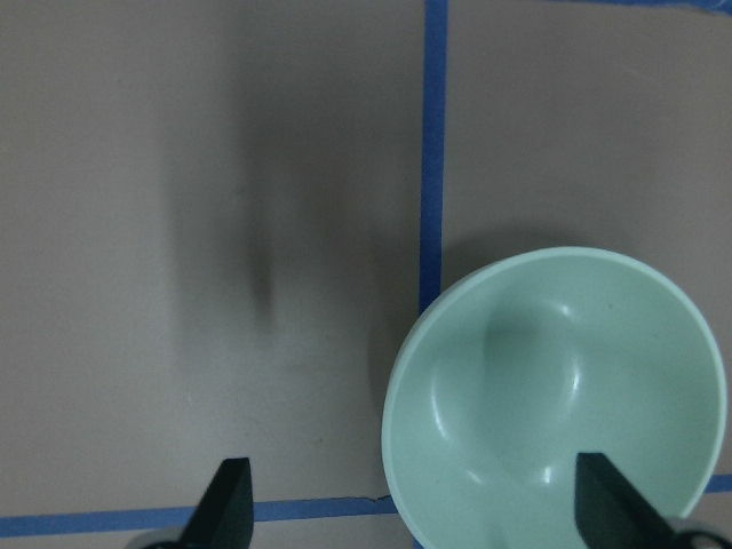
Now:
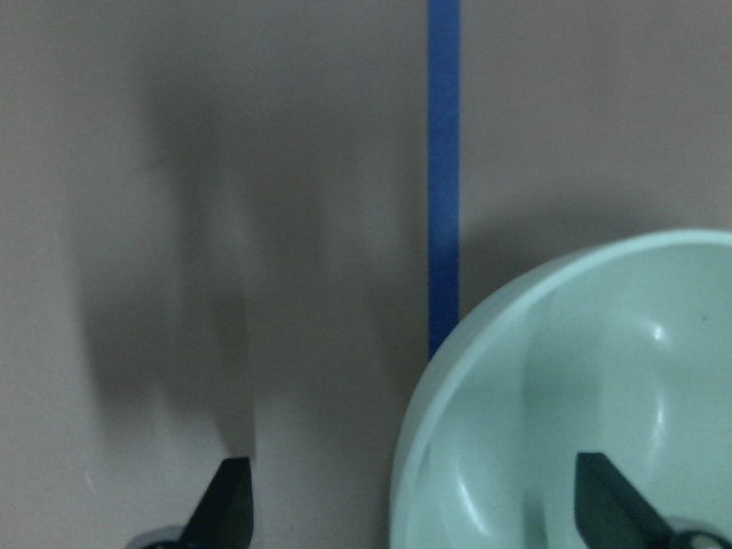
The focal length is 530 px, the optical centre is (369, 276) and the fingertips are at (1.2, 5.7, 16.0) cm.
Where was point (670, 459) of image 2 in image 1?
[585, 404]
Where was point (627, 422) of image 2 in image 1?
[554, 376]
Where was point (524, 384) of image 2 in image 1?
[482, 342]
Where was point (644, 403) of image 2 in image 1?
[567, 363]
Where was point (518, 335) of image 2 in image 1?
[476, 305]
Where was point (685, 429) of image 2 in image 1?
[596, 384]
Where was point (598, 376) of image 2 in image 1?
[534, 342]
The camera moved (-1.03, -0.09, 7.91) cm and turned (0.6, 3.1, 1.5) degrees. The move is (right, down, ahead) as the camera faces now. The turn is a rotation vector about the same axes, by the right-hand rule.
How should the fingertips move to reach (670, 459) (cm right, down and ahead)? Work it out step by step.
In image 1: (585, 404)
Lens distortion: small
With the camera's turn undone = (585, 404) rotated by (-0.6, -3.1, -1.5) degrees = (556, 402)
Disparity in x = 556 - 670 = -114 px
Pixels from centre = 556 - 369 = 187 px
Depth = (focal length · move right - pixels from centre · move ahead) / disparity = (530 · (-1.03) - 187 · 7.91) / (-114) = (-545.9 - 1479.17) / (-114) = -2025.07 / (-114) = 17.8 cm
Right of the camera = (x - centre x) · depth / focal length = (670 - 369) · 17.8 / 530 = 10.1 cm
Down from the camera = (y - centre y) · depth / focal length = (459 - 276) · 17.8 / 530 = 6.1 cm
Offset = (right, down, depth) - fingertips = (10.1, 6.1, 17.8) - (1.2, 5.7, 16.0) = (8.9, 0.4, 1.8) cm
Is that point where the fingertips would close? no
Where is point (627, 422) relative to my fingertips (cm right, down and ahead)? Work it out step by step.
In image 1: (554, 376)
Lens distortion: small
With the camera's turn undone = (554, 376) rotated by (-0.6, -3.1, -1.5) degrees = (525, 376)
Disparity in x = 525 - 627 = -102 px
Pixels from centre = 525 - 369 = 156 px
Depth = (focal length · move right - pixels from centre · move ahead) / disparity = (530 · (-1.03) - 156 · 7.91) / (-102) = (-545.9 - 1233.96) / (-102) = -1779.86 / (-102) = 17.4 cm
Right of the camera = (x - centre x) · depth / focal length = (627 - 369) · 17.4 / 530 = 8.5 cm
Down from the camera = (y - centre y) · depth / focal length = (422 - 276) · 17.4 / 530 = 4.8 cm
Offset = (right, down, depth) - fingertips = (8.5, 4.8, 17.4) - (1.2, 5.7, 16.0) = (7.3, -0.9, 1.4) cm
Is that point where the fingertips would close? no
